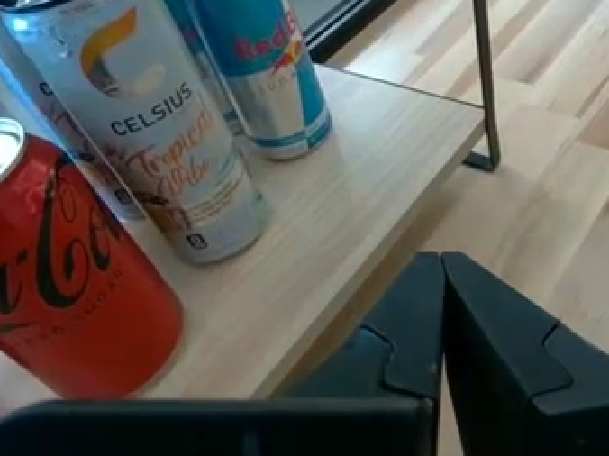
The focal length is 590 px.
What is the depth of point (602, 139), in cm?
38.2
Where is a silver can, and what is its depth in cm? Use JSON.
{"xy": [90, 26], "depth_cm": 21.2}
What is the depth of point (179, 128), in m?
0.253
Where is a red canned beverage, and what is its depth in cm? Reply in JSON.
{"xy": [8, 238], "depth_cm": 19.4}
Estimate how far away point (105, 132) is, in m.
0.243
